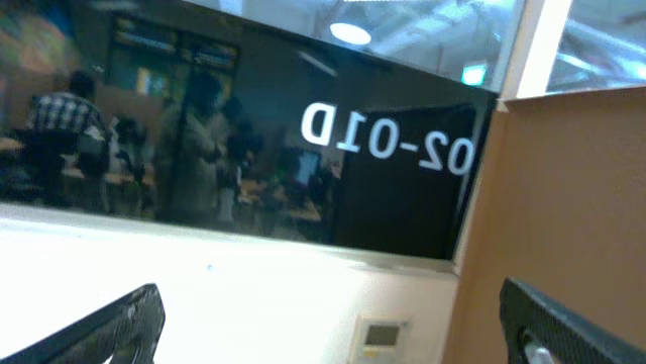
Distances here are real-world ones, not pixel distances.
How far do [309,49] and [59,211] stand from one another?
57.4 centimetres

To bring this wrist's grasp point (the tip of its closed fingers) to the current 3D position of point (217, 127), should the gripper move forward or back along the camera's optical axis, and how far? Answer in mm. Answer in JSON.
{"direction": "forward", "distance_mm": 558}

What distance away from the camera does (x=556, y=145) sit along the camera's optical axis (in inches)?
23.70

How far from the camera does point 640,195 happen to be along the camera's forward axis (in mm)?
473

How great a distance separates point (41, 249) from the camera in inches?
22.98

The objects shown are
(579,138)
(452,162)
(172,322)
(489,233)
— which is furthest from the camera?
(452,162)

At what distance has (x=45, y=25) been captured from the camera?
56.6 cm

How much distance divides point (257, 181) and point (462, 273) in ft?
1.725

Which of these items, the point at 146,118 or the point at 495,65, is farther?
the point at 495,65

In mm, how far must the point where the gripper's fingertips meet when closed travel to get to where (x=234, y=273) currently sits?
617

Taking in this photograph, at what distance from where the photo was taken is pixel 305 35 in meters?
0.669

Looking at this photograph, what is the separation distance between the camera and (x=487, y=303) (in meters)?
0.699

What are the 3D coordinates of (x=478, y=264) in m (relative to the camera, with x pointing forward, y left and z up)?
(0.737, -0.359, -0.189)

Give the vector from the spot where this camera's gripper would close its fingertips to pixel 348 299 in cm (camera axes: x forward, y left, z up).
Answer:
(63.3, -6.4, -23.0)

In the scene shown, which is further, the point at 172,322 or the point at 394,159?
the point at 394,159

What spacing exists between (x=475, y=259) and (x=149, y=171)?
2.383ft

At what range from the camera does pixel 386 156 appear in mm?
746

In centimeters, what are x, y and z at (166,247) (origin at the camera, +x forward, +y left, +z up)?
(63.0, 29.8, -12.8)

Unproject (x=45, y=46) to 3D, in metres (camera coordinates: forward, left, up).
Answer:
(0.570, 0.482, 0.236)

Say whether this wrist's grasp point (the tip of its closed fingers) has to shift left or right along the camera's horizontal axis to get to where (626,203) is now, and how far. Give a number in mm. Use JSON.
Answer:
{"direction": "right", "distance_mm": 460}

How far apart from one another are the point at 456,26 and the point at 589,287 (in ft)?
1.935

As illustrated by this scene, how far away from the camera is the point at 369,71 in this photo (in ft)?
2.322

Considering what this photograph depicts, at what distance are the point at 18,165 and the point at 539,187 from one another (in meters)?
0.966

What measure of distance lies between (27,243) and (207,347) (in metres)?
0.383

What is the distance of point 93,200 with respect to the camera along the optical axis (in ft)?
2.035

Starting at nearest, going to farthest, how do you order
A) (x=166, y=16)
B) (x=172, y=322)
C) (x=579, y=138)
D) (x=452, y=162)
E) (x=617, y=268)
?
(x=617, y=268)
(x=579, y=138)
(x=166, y=16)
(x=172, y=322)
(x=452, y=162)

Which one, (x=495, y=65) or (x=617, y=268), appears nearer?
(x=617, y=268)
